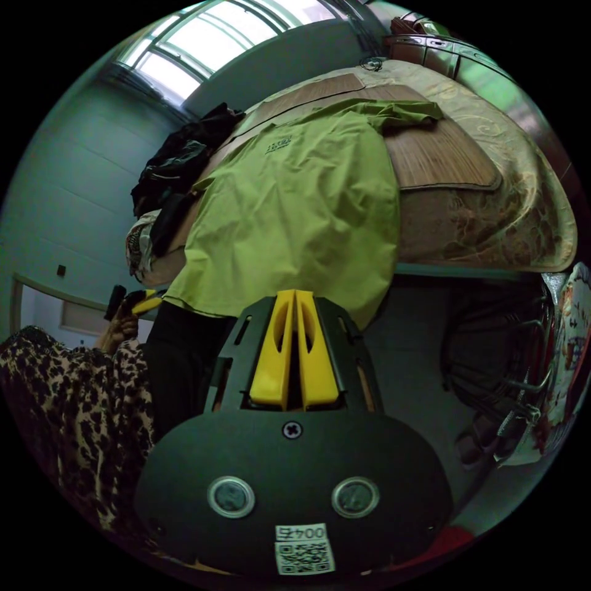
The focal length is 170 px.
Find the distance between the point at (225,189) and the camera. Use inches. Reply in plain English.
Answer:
The point at (225,189) appears at a camera distance of 18.4 inches.
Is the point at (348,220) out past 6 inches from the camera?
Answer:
Yep
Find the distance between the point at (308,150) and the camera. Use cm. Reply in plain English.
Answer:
The estimated depth of the point at (308,150) from the camera is 31.5 centimeters.
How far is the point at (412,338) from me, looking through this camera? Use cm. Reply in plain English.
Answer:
The camera is separated from the point at (412,338) by 59.0 centimeters.
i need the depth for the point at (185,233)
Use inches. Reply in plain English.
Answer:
From where the picture was taken, the point at (185,233) is about 21.4 inches away.
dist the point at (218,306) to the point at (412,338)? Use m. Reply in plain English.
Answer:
Taking depth into account, the point at (218,306) and the point at (412,338) are 0.690 meters apart.
